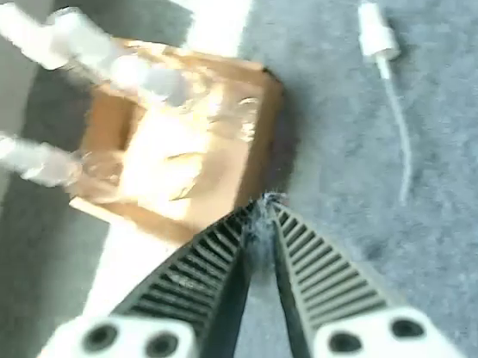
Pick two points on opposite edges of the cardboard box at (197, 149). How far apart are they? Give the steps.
Actual size ≈ 16.1 cm
Edges: (88, 126), (266, 164)
Size in the image = √((266 − 88)² + (164 − 126)²) = 182 px
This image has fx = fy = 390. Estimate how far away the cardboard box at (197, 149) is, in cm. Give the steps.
Depth = focal length × actual size / size in the image = 390 × 16.1 / 182 = 34.5 cm
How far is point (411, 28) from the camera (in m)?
0.28
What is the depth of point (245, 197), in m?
0.29
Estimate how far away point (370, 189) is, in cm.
28.2
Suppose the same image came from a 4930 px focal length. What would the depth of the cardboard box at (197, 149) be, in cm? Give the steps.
Depth = focal length × actual size / size in the image = 4930 × 16.1 / 182 = 436.1 cm
